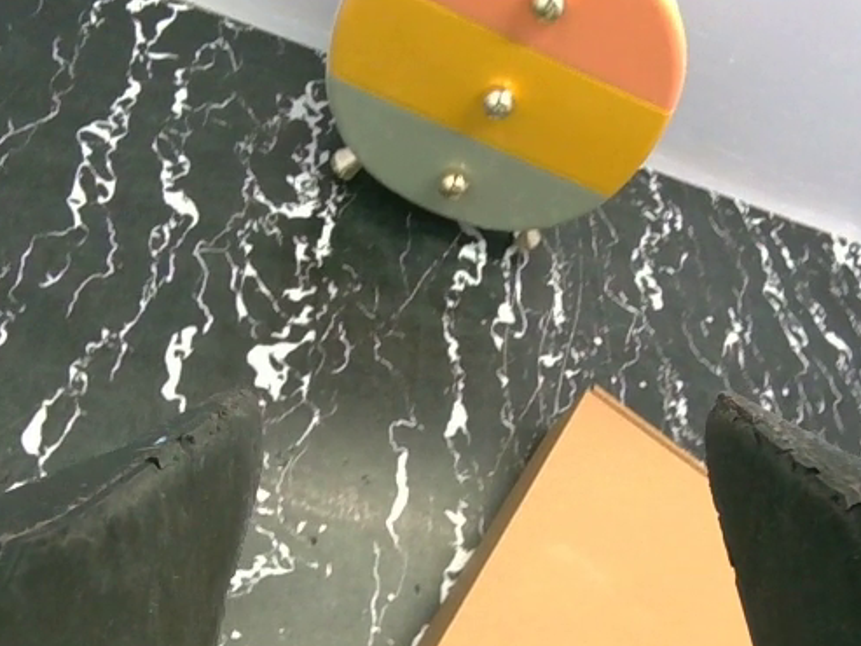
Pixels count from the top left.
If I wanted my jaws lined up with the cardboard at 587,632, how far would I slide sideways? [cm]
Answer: 4.9 cm right
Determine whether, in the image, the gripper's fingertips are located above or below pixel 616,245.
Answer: below
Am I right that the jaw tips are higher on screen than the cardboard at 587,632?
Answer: yes
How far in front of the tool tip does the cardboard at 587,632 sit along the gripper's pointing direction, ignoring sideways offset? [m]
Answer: 0.038 m
